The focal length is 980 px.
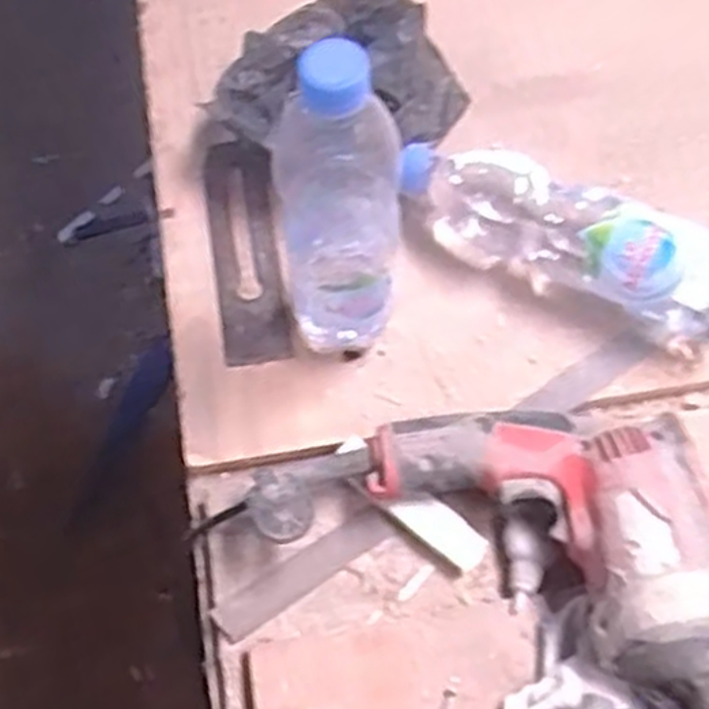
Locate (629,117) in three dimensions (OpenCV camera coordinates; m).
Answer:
(0.200, -0.172, 0.716)

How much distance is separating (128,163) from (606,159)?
1.107m

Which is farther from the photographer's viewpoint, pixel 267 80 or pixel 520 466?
pixel 267 80

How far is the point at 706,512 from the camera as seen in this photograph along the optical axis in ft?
1.713

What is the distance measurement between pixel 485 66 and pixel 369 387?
0.276 m

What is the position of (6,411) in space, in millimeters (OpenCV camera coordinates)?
(-527, 86, 1483)

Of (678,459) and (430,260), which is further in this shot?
(430,260)

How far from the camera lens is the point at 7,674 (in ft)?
4.326

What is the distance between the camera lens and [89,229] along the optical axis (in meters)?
1.609

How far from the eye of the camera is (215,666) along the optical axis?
0.571m

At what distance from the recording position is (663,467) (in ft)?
1.755

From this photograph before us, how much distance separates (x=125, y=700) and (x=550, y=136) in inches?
37.66

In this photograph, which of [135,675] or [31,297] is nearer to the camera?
[135,675]

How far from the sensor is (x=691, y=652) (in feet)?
1.593

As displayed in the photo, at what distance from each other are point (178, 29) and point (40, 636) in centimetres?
90.0

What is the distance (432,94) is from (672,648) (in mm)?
388

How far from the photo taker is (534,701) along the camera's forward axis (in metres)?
0.525

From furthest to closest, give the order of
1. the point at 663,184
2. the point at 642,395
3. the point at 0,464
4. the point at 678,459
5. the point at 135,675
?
the point at 0,464 > the point at 135,675 > the point at 663,184 > the point at 642,395 > the point at 678,459

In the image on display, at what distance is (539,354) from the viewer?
0.644m

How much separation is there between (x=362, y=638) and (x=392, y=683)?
0.100 ft

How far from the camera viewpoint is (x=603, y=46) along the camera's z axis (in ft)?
2.430

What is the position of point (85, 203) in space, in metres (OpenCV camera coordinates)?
(-0.447, -0.251, 1.625)

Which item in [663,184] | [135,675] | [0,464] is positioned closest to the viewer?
[663,184]
